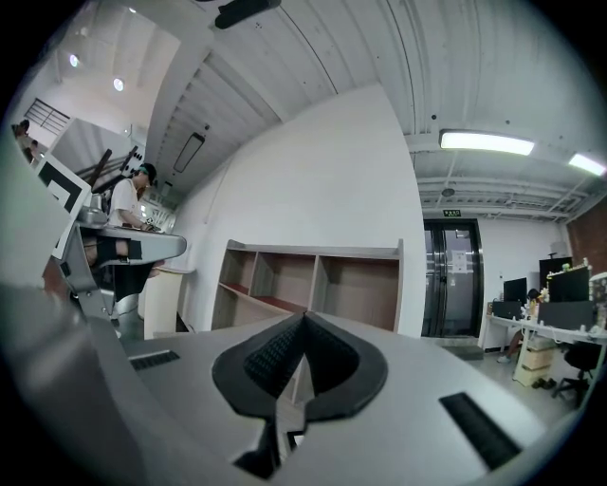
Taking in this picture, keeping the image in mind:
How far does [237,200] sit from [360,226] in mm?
1108

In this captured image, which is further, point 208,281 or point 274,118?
point 274,118

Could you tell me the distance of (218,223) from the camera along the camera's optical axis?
4.239 feet

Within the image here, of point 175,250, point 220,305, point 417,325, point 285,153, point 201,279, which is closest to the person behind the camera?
point 175,250

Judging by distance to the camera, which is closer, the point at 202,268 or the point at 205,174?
the point at 202,268

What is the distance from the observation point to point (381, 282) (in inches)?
18.13

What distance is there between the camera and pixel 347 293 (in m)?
0.512

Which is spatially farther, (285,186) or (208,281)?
(208,281)

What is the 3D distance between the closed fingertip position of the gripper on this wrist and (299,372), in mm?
457

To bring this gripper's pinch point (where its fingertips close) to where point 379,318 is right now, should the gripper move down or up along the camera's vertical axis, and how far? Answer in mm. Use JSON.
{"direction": "down", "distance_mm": 205}

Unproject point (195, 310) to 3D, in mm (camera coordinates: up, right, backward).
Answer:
(-649, -1040, -1107)

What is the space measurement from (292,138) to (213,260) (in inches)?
50.06

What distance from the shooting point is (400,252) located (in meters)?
0.350

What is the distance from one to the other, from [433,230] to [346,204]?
314.8cm

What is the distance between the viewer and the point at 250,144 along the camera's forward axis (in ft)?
5.211

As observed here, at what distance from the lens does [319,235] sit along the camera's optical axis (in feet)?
2.145

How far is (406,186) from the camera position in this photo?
50.0 cm

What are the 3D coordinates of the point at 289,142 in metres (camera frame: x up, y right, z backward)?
(0.855, -0.123, -1.070)

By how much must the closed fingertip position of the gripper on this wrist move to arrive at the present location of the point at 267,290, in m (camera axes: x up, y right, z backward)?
(-0.183, -0.173, -0.572)

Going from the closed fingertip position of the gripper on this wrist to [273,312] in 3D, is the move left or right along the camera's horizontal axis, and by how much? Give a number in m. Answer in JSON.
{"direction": "left", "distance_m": 0.143}

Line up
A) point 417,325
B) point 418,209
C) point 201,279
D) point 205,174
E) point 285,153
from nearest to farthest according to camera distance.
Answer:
point 417,325
point 418,209
point 285,153
point 201,279
point 205,174

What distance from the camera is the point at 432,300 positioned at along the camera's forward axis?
6.969 ft

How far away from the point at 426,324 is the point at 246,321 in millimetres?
3199

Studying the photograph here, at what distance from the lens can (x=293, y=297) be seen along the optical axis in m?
0.626

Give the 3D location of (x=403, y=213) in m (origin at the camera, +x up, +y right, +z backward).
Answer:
(0.117, 0.383, -0.483)

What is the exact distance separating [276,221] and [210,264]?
0.825m

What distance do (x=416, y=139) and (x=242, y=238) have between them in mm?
2144
